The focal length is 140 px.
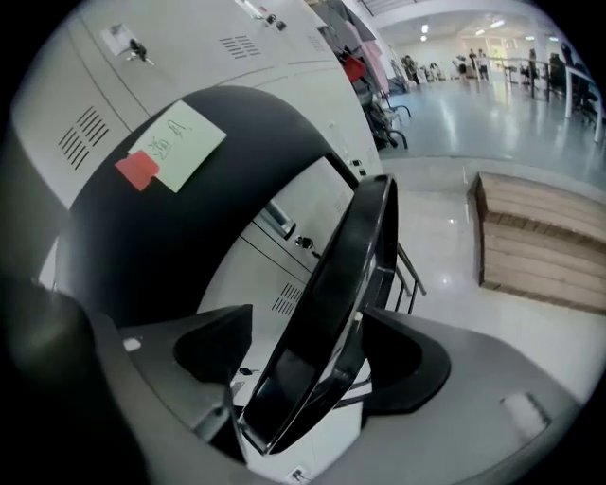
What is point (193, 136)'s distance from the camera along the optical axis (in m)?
0.10

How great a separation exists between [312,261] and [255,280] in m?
0.14

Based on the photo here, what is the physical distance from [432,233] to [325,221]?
0.82m

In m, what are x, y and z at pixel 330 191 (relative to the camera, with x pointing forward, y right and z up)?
(0.342, 0.061, 0.115)

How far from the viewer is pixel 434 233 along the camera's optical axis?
0.70 meters

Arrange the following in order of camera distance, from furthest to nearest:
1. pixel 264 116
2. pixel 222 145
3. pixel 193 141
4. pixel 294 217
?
1. pixel 294 217
2. pixel 264 116
3. pixel 222 145
4. pixel 193 141

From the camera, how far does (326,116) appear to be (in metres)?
0.29

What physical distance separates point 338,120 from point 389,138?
0.93m

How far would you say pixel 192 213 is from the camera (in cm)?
12.0

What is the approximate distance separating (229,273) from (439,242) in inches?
39.77

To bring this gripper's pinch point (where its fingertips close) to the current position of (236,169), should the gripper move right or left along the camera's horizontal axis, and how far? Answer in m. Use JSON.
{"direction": "left", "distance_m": 0.069}

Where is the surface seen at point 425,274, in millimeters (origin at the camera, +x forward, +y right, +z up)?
(618, 633, -192)

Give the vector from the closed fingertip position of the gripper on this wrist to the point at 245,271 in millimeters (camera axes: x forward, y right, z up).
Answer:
(111, -91, -1)

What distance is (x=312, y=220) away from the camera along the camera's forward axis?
31.1cm

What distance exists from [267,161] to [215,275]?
0.17 metres

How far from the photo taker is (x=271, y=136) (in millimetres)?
156

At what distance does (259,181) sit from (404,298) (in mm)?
800

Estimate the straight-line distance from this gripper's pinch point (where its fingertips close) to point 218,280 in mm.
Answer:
148

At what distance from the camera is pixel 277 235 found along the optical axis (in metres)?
0.25

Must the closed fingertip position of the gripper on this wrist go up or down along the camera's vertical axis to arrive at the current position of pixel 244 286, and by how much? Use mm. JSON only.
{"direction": "down", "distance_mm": 27}

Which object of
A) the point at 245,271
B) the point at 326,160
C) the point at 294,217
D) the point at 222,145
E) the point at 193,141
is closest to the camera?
the point at 193,141

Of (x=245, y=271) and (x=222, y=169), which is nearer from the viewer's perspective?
(x=222, y=169)

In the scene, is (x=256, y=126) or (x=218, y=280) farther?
(x=218, y=280)

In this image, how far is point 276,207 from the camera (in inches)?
9.35

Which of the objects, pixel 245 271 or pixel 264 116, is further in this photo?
pixel 245 271

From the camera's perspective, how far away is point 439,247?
64.3 centimetres

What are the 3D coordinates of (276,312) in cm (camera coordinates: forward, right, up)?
(27.8, -6.1, -15.6)
